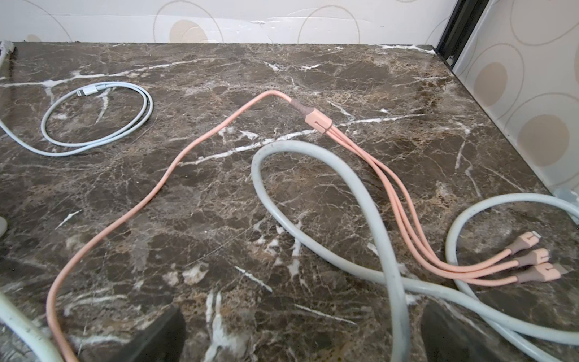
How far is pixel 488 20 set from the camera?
341mm

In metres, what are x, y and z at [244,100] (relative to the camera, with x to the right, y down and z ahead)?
(-0.050, -0.085, 0.278)

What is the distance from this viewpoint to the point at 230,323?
150 millimetres

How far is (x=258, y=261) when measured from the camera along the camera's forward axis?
6.73 inches

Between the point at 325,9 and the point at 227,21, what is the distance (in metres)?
0.150

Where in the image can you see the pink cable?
(176,159)

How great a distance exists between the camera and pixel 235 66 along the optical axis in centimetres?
32.1

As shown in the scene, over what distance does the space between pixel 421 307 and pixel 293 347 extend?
8.6 centimetres

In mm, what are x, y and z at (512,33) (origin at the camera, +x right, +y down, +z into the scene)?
(298, -184, 304)

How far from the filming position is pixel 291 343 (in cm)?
14.3

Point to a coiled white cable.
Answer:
[95, 119]

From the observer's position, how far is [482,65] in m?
0.353

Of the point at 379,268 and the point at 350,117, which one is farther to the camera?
the point at 350,117

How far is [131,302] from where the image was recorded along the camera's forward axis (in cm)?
15.7

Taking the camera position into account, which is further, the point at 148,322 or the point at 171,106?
the point at 171,106

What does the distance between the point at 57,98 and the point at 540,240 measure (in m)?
0.476

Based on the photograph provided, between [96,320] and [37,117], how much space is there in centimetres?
22.0

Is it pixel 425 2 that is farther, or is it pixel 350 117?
pixel 425 2

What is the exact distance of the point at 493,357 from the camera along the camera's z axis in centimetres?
6.2
